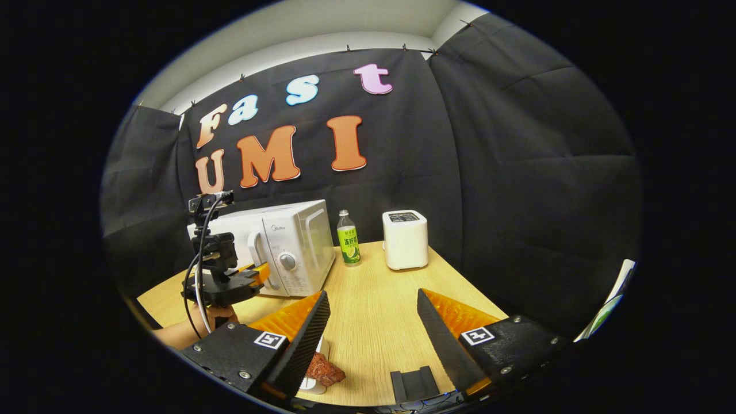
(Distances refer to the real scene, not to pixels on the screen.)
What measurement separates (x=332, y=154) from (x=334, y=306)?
2.284ft

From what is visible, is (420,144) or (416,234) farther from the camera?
(420,144)

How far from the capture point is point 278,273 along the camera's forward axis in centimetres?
37.4

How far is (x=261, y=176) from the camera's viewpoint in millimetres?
784

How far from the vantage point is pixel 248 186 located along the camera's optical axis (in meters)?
0.79

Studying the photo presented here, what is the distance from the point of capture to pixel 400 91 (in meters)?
0.75

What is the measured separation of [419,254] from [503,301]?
58.3 cm

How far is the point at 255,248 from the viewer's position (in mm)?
328

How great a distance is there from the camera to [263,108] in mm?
721

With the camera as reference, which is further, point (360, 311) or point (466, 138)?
point (466, 138)

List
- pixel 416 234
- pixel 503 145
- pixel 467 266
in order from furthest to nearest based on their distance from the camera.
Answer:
pixel 467 266 > pixel 503 145 > pixel 416 234

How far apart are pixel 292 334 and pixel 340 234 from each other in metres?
0.49

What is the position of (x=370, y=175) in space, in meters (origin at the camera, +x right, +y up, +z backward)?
(0.006, 0.187, -0.814)

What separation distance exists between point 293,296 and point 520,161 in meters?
0.89

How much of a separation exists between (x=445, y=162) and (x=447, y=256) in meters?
0.54

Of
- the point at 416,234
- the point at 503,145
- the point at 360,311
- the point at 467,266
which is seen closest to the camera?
the point at 360,311

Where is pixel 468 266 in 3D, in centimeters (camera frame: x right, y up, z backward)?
(52.3, -32.5, -82.0)

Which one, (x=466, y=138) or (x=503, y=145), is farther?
(x=466, y=138)

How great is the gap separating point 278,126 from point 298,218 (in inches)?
27.26

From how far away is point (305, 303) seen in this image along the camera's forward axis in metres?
0.12

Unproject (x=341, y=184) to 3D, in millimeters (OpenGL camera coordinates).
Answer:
(-124, 140, -816)

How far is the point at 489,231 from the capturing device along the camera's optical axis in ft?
2.25

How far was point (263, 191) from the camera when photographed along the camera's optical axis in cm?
80.1
